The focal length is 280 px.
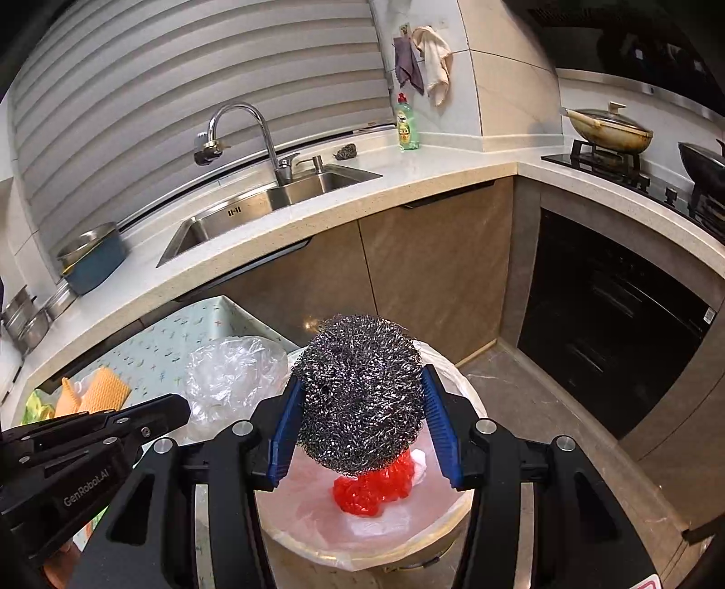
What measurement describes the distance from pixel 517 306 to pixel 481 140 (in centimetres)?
59.4

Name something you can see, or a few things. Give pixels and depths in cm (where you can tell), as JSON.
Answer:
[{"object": "red net", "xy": [372, 487]}, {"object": "steel wool scrubber", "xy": [358, 390], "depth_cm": 10.6}]

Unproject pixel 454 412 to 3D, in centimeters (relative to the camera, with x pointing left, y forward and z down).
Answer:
(-3.0, 8.6, 3.6)

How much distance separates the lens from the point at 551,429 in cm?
77.3

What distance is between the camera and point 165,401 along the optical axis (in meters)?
0.120

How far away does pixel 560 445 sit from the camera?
0.062 m

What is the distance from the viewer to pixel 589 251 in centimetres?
55.5

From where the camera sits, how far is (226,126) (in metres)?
0.784

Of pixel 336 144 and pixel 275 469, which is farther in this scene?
pixel 336 144

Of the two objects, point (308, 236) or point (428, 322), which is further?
point (428, 322)

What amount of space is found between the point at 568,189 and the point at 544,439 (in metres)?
0.804

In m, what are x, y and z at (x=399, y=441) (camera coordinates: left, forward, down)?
(-0.015, 0.107, 0.057)

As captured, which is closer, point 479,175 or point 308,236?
point 308,236

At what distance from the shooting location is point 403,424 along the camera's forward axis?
0.105 metres

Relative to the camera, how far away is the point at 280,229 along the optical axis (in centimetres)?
48.5

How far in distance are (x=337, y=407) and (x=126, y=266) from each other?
897 millimetres

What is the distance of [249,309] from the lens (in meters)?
0.555

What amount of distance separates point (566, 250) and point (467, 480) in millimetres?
810
